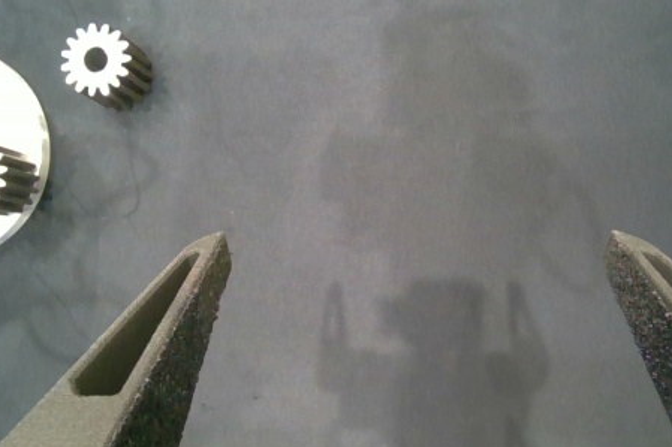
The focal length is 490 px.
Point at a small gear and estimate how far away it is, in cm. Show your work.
Location: (107, 68)
Edge pixels: (90, 98), (124, 36)
Size in pixels = sqrt((124 - 90)^2 + (98 - 36)^2) = 71 px
Actual size: about 4.0 cm
Distance from the camera = focal length * actual size / size in pixels = 490 * 4.0 / 71 = 27.6 cm
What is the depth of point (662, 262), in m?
0.11
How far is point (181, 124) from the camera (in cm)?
30.0
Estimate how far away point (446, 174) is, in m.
0.29
